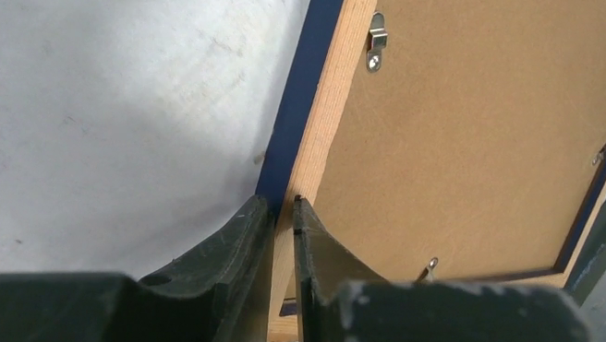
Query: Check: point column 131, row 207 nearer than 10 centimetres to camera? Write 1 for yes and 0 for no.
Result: 0
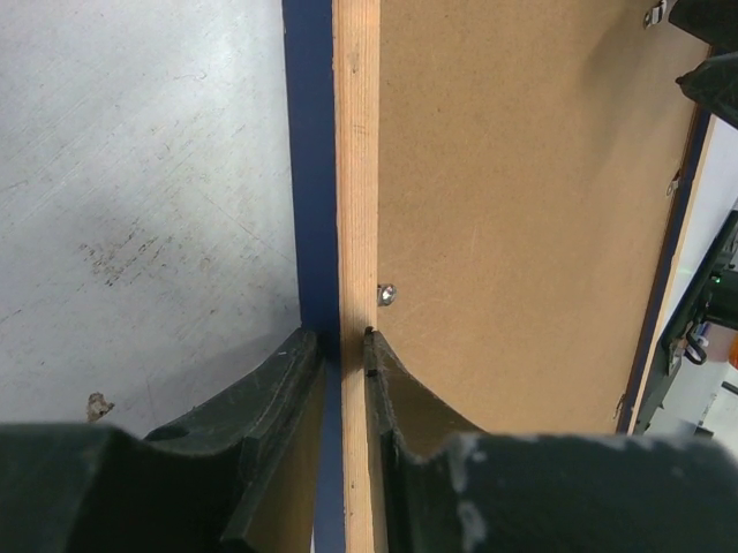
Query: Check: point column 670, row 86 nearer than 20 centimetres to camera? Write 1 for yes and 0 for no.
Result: 0
